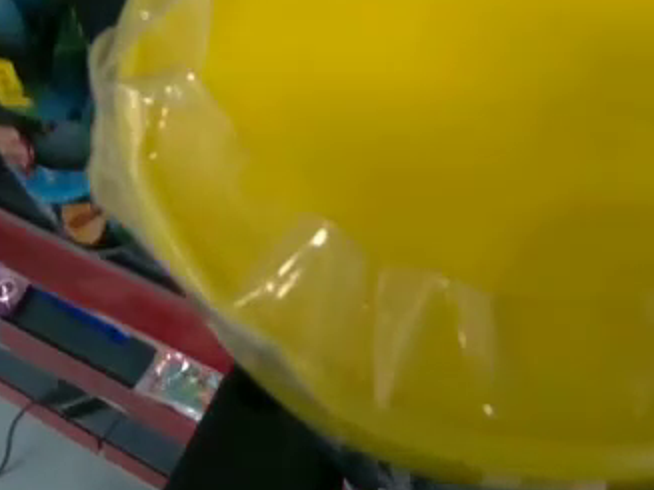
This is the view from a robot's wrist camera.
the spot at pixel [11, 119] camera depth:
30.3 cm
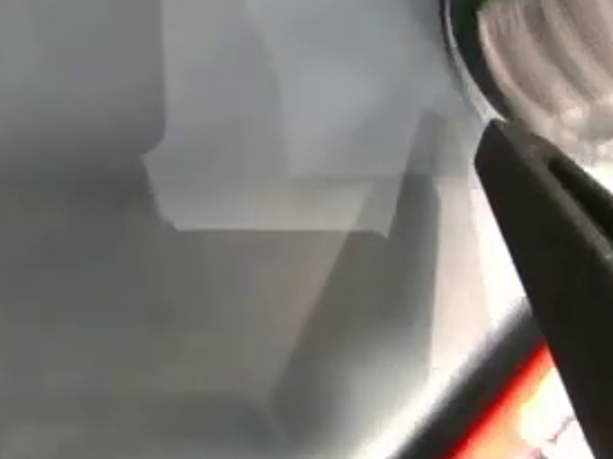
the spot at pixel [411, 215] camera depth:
14.6 cm
